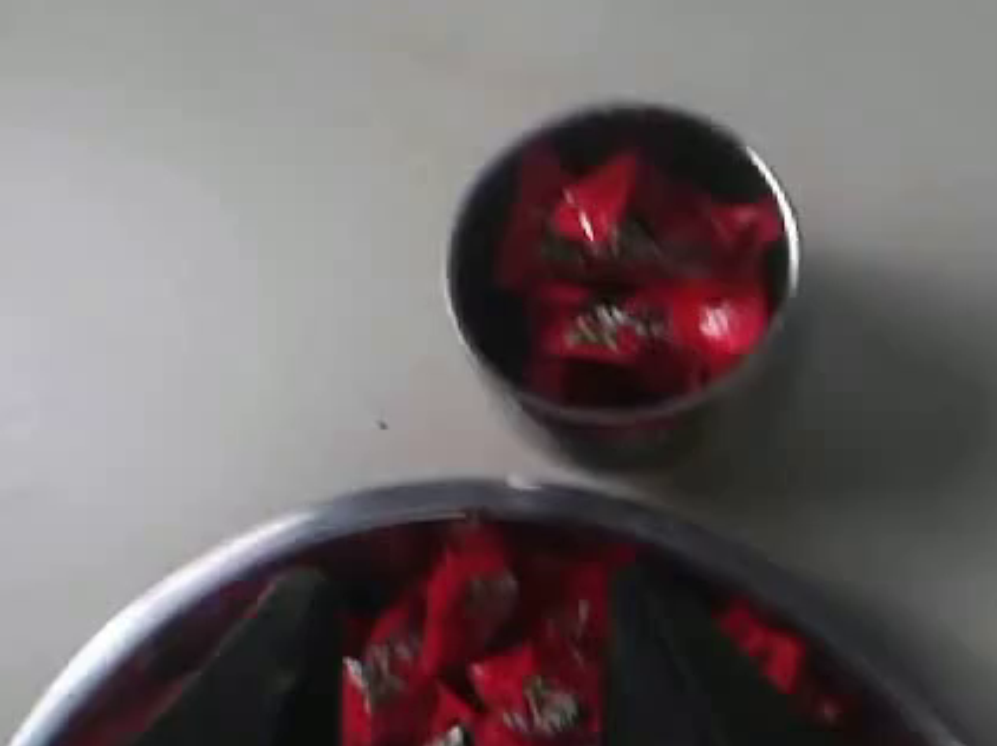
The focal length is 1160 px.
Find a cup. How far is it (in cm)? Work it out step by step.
Position in the image: (608, 442)
Edges: (495, 160), (748, 380)
Size in pixels = sqrt((748 - 495)^2 + (380 - 160)^2) = 335 px
True size ≈ 6.5 cm
Depth = focal length * true size / size in pixels = 1160 * 6.5 / 335 = 22.5 cm
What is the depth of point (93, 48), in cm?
35.4
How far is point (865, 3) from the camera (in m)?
0.303
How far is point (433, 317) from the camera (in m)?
0.304
